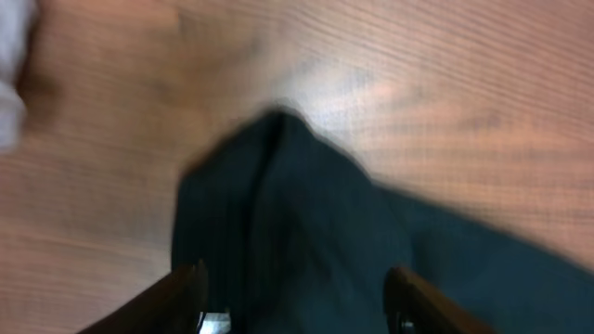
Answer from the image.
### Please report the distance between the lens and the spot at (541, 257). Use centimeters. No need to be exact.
20 cm

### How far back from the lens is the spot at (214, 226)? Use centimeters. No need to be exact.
16 cm

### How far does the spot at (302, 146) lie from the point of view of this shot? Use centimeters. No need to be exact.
16 cm

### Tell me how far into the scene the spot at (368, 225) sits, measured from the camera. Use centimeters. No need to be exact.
18 cm

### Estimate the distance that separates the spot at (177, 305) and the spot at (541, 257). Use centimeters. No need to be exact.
23 cm

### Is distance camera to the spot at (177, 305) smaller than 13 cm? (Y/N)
Y

